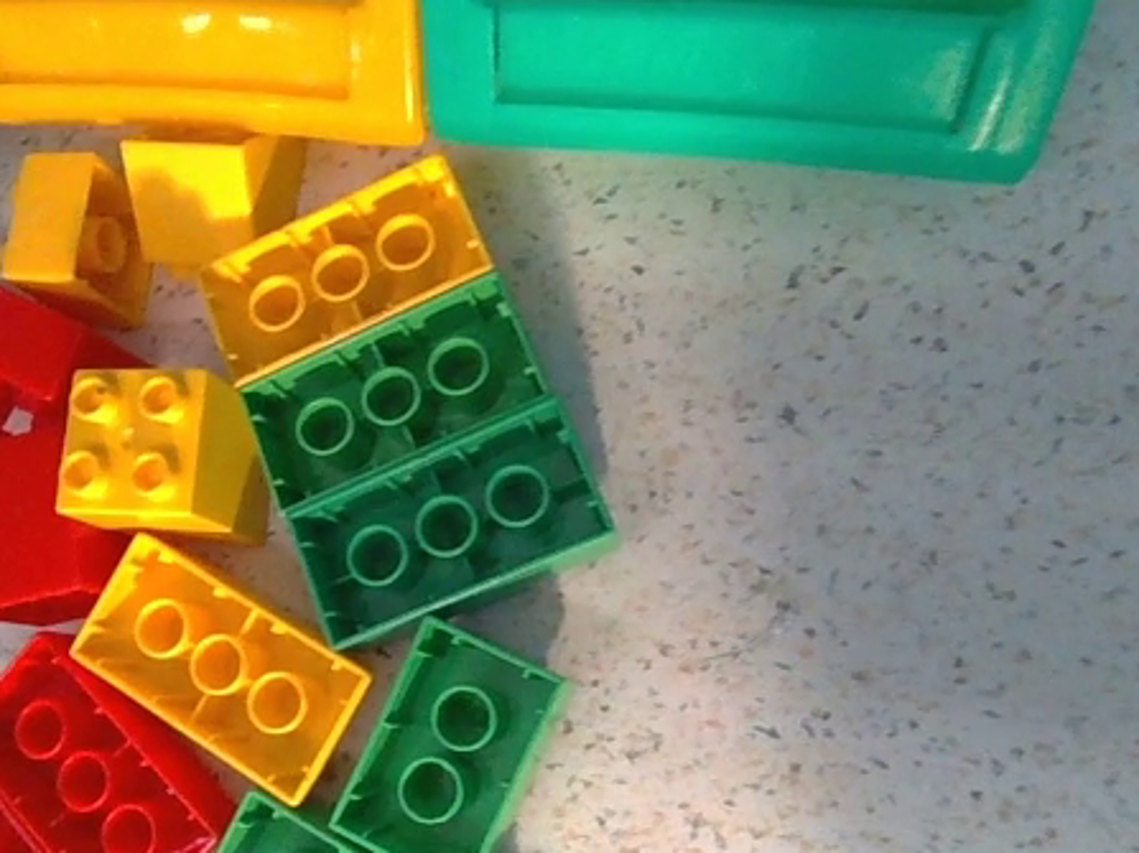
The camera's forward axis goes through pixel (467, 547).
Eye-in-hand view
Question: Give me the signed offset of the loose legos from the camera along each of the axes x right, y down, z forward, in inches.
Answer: (-2.2, 1.0, 8.6)

